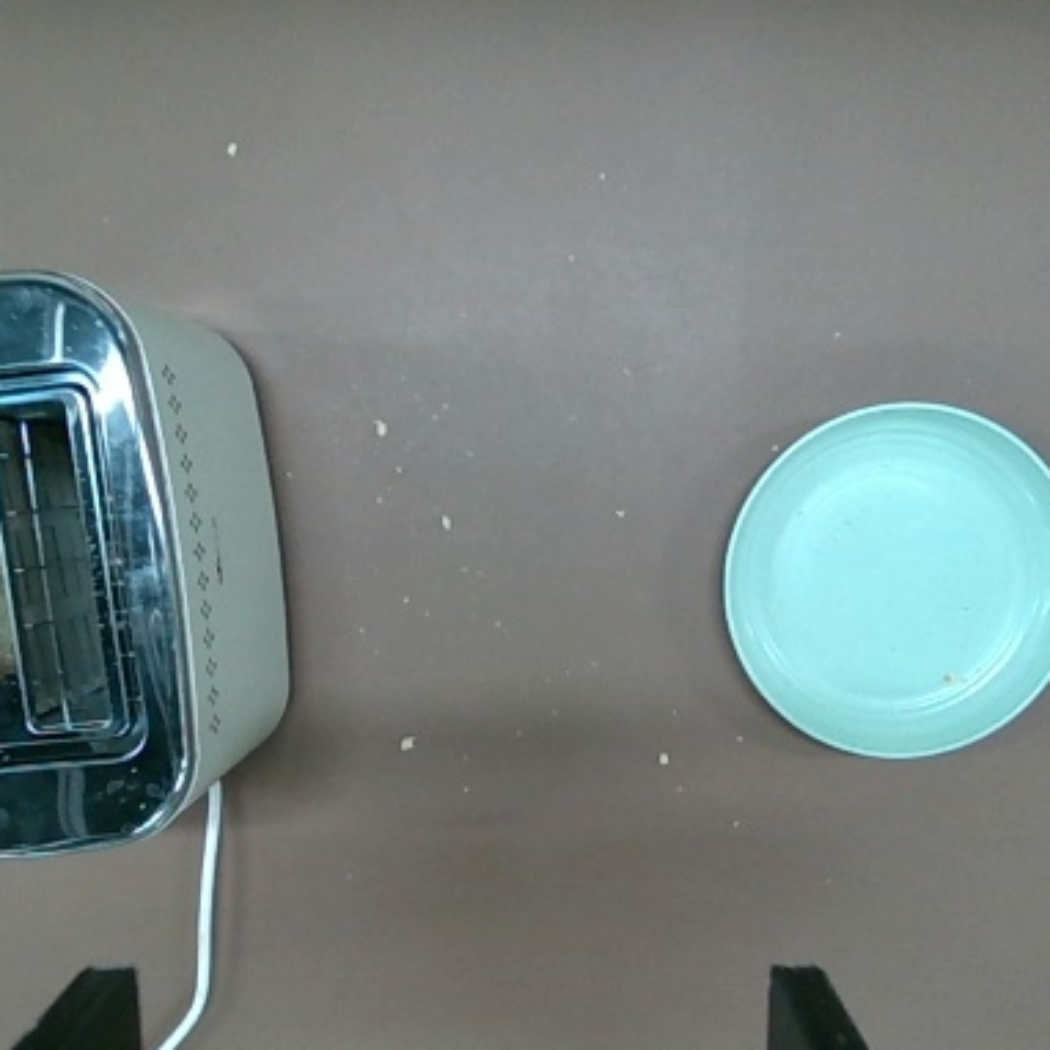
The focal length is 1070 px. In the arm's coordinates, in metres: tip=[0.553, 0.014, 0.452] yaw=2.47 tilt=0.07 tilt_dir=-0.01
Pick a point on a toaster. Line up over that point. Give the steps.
Toaster: at (97, 416)
Spot straight below the gripper: (553, 589)
Gap right in the picture ≈ -0.180 m
Gap up in the picture ≈ 0.098 m
Picture right, in the arm's axes = (cos(yaw), sin(yaw)) = (cos(2.47), sin(2.47)) = (-0.783, 0.622)
Picture up, in the arm's axes = (-sin(yaw), cos(yaw)) = (-0.622, -0.783)
Move = gap right × picture right + gap up × picture up = -0.180 × (-0.783, 0.622) + 0.098 × (-0.622, -0.783) = (0.080, -0.189) m
Goal = tip + move = (0.553, 0.014) + (0.080, -0.189) = (0.633, -0.175) m
Length of the move = √(0.080² + (-0.189)²) = 0.205 m
Lined up to begin with (within 0.02 m)? 0.205 ≥ 0.02, so no
